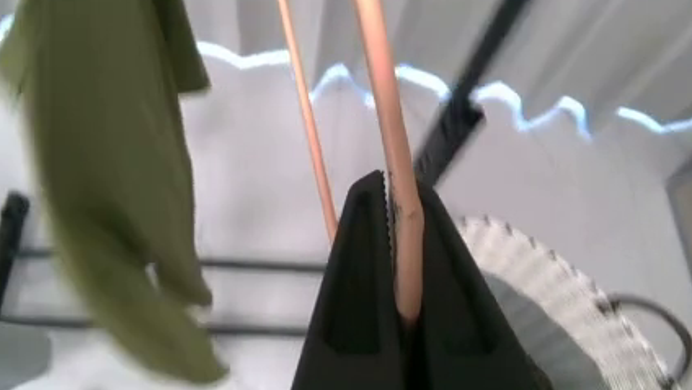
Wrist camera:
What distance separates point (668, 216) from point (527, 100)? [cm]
around 51.0cm
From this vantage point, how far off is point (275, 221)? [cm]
around 122.5cm
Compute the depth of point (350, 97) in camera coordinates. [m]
around 1.410m
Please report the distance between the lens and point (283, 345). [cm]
around 111.4cm
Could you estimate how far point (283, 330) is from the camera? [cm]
around 112.2cm
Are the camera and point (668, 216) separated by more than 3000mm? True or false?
false
